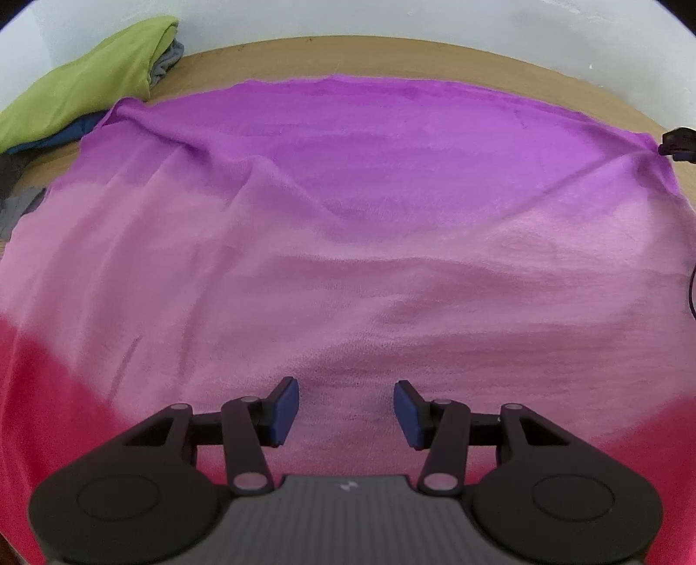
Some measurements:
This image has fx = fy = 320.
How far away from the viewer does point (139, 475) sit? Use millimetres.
Approx. 50 millimetres
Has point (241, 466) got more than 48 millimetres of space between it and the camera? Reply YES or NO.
YES
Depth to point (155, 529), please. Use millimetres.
Approx. 37 millimetres
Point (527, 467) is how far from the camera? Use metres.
Approx. 0.056 metres
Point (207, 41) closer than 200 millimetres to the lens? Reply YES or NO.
NO
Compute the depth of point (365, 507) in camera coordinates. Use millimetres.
Approx. 50 millimetres
